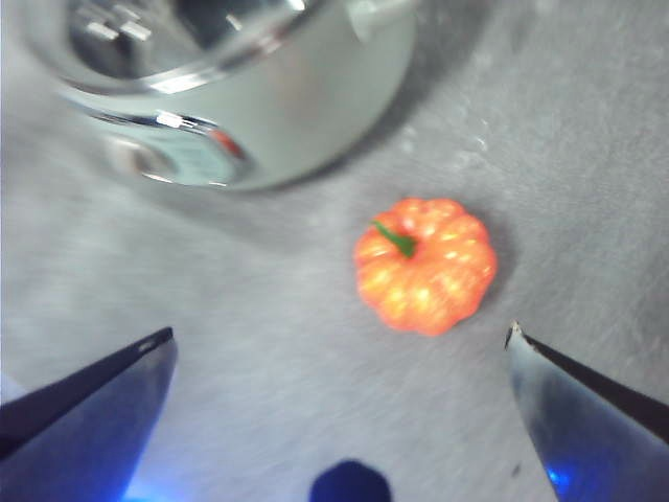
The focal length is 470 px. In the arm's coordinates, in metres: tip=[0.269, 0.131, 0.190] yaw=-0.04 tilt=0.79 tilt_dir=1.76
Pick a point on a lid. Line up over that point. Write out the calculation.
Lid: pixel (106, 46)
Spot straight below the gripper: (401, 399)
Gap right in the image ≈ -0.194 m
Gap up in the image ≈ 0.234 m
Image right, in the arm's axes = (cos(yaw), sin(yaw)) = (cos(-0.04), sin(-0.04)) = (0.999, -0.040)
Image up, in the arm's axes = (-sin(yaw), cos(yaw)) = (0.040, 0.999)
Move = gap right × image right + gap up × image up = -0.194 × (0.999, -0.040) + 0.234 × (0.040, 0.999) = (-0.184, 0.242) m
New position = tip + move = (0.269, 0.131) + (-0.184, 0.242) = (0.085, 0.373) m
Length of the move = √((-0.184)² + 0.242²) = 0.304 m
Lined up before moving (within 0.02 m)? 0.304 ≥ 0.02, so no
